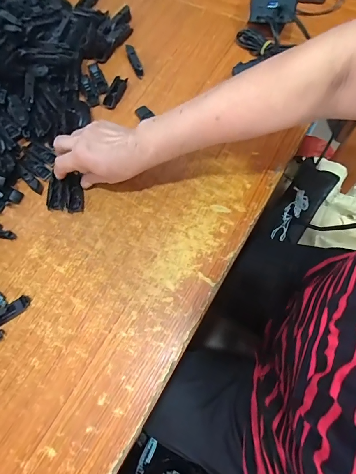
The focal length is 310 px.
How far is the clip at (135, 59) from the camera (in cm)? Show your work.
Edges: (126, 44), (142, 77)
Real span ~ 6.3 cm
Span in pixels = sqrt((142 - 126)**2 + (77 - 44)**2) = 37 px
Distance from the camera = focal length * real span / span in pixels = 310 * 6.3 / 37 = 52.8 cm
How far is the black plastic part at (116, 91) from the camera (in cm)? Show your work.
Edges: (126, 78), (110, 110)
Real span ~ 5.9 cm
Span in pixels = sqrt((126 - 110)**2 + (110 - 78)**2) = 36 px
Distance from the camera = focal length * real span / span in pixels = 310 * 5.9 / 36 = 50.8 cm
